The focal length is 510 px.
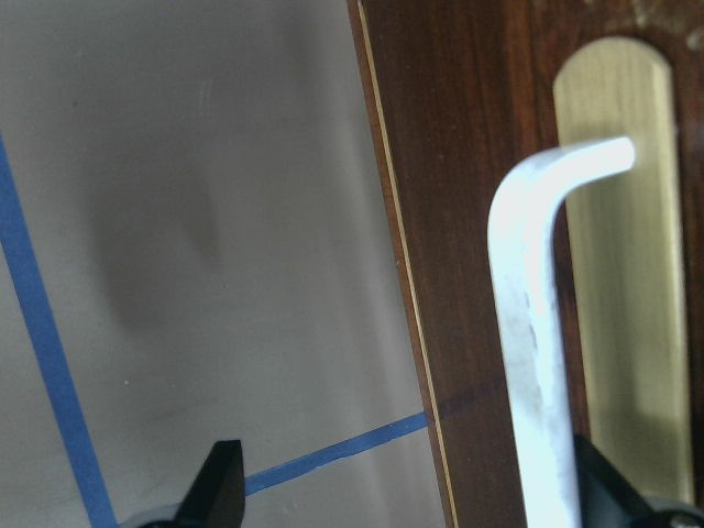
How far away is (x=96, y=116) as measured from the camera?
0.678 feet

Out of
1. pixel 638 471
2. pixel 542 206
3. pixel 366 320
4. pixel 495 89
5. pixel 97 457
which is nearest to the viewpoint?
pixel 542 206

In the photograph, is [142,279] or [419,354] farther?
[419,354]

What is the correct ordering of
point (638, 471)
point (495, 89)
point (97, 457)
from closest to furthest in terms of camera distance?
point (638, 471), point (495, 89), point (97, 457)

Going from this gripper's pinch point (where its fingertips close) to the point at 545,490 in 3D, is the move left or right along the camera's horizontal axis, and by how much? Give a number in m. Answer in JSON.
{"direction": "right", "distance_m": 0.035}

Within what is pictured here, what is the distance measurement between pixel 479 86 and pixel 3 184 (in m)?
0.182

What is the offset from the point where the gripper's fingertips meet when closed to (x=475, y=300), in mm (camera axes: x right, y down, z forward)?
(38, -43, 52)

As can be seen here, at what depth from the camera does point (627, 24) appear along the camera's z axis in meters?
0.118

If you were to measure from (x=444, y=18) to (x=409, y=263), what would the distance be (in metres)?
0.116

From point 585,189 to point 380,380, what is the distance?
0.169 m

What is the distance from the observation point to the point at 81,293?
0.699 feet

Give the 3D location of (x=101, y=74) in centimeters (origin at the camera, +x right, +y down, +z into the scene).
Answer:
(-10.2, -7.8, 20.6)

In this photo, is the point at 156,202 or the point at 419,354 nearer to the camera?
the point at 156,202

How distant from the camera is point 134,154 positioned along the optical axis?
214 millimetres

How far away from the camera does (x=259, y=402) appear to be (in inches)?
9.84

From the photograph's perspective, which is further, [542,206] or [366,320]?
[366,320]

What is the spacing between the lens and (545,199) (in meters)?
0.116

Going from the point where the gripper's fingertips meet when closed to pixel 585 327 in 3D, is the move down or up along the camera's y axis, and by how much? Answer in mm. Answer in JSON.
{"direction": "up", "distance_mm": 40}

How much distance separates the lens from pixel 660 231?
0.119 meters

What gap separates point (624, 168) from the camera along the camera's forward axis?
12.2 cm

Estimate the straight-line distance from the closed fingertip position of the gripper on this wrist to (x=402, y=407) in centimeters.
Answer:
12.6

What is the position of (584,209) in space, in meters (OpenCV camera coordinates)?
(0.062, -0.015, 0.138)

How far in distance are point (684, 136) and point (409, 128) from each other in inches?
4.89

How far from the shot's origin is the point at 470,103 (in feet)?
0.590

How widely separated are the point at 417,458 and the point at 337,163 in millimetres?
172

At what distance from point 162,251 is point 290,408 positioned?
100 millimetres

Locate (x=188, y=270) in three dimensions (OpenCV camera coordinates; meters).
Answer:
(-0.075, 0.002, 0.229)
